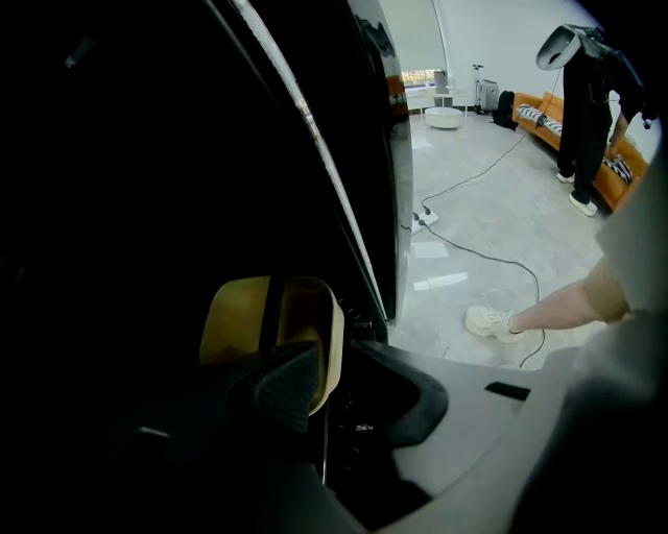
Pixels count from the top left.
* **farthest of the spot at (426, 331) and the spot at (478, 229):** The spot at (478, 229)
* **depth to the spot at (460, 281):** 74.3 cm
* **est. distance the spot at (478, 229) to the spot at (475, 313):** 59.5 cm
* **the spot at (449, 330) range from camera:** 65.0 cm
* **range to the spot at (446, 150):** 140.9 cm
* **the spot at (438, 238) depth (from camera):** 92.5 cm
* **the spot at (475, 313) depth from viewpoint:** 61.8 cm
